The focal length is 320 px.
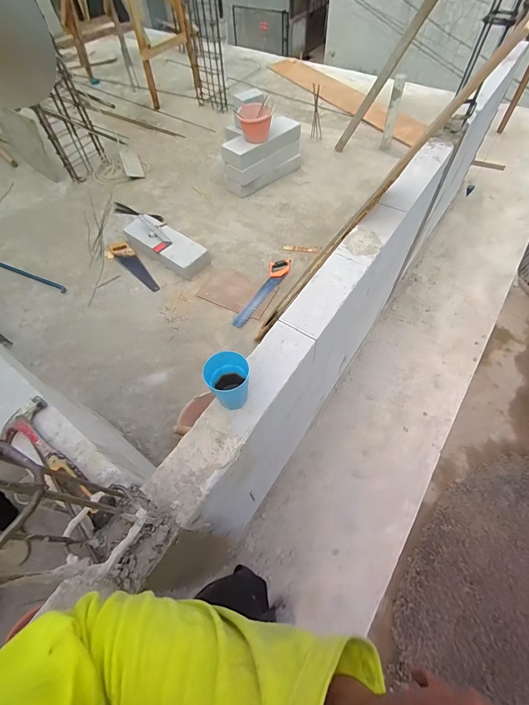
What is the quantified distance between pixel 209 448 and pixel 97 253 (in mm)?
2205

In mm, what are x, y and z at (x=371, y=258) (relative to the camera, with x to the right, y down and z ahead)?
(267, -236, 801)

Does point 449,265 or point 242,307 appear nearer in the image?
point 242,307

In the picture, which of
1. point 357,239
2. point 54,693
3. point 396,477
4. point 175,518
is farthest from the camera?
point 396,477

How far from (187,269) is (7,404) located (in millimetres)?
1520

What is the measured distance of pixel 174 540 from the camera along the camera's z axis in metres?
0.502

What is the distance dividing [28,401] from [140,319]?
1.313m

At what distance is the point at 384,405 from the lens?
1.488 metres

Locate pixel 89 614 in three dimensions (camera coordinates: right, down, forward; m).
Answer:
(-0.133, 0.199, 0.244)

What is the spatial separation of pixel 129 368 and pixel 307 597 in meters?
1.290

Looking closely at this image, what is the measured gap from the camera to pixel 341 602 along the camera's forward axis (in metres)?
1.089

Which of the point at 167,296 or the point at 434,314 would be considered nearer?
the point at 434,314

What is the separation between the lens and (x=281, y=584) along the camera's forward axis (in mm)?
1141

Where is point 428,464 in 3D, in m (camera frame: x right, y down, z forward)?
(0.677, 0.463, 1.326)

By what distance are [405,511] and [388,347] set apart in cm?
78.4

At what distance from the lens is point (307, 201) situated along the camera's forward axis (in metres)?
2.480

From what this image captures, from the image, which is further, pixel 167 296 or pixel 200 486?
pixel 167 296

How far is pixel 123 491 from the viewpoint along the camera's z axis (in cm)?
47.3

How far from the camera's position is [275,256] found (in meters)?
2.093

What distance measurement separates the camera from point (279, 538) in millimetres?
1223

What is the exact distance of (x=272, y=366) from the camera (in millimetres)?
649

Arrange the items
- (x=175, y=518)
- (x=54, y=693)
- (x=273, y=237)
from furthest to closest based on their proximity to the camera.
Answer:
(x=273, y=237), (x=175, y=518), (x=54, y=693)

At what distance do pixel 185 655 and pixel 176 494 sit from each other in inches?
13.68
